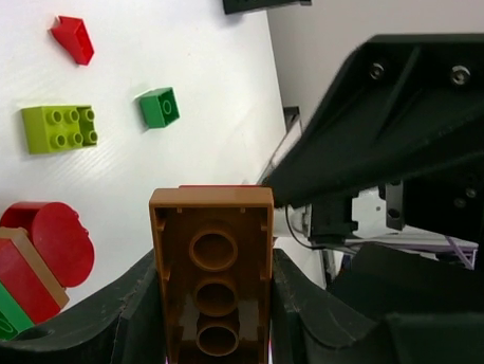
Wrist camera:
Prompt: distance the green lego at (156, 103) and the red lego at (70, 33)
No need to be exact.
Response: approx. 11 centimetres

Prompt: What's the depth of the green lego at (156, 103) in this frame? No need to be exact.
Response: approx. 39 centimetres

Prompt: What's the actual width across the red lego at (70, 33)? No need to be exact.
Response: approx. 2 centimetres

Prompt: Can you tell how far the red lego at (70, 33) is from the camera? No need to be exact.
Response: approx. 30 centimetres

